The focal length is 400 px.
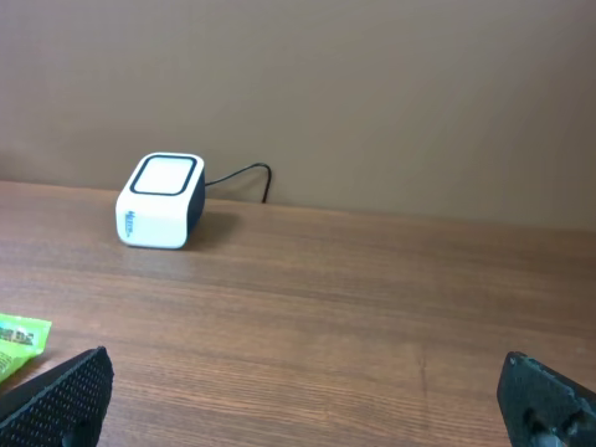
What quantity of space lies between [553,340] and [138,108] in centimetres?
60.7

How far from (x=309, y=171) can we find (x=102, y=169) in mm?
344

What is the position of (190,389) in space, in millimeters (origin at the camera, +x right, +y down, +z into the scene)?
(-83, 129, 313)

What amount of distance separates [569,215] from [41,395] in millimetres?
682

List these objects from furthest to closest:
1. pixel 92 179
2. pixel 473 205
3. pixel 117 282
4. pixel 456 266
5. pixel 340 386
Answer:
1. pixel 92 179
2. pixel 473 205
3. pixel 456 266
4. pixel 117 282
5. pixel 340 386

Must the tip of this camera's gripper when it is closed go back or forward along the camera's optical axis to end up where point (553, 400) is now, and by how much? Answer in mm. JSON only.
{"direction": "back", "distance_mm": 21}

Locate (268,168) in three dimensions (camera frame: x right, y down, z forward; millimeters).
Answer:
(-44, -85, 621)

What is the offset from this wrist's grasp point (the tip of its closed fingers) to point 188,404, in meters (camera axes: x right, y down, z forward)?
(-0.084, 0.100, 0.207)

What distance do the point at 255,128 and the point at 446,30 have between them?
288 millimetres

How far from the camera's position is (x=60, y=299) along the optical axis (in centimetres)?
40.6

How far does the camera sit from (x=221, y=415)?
293mm

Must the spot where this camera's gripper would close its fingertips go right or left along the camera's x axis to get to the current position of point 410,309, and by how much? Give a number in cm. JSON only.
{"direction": "right", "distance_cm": 11.4}

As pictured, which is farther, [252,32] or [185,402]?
[252,32]

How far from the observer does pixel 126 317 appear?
0.386 meters

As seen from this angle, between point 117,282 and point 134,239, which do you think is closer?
point 117,282

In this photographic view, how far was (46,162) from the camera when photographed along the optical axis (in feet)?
2.215

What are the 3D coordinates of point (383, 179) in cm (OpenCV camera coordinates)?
(12.8, -6.6, 60.2)

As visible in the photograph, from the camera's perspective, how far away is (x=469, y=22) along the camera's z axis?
0.494 meters

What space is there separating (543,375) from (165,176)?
0.500 m

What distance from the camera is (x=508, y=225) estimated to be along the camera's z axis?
59.5 cm

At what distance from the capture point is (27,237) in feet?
1.701

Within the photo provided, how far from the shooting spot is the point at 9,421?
0.064 m

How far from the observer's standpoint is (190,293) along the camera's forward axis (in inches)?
16.67

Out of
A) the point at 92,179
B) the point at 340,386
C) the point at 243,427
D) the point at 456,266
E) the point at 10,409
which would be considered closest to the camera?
the point at 10,409

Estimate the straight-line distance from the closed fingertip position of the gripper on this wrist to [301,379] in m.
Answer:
0.247

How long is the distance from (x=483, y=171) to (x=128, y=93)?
535mm

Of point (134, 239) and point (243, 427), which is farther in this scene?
point (134, 239)
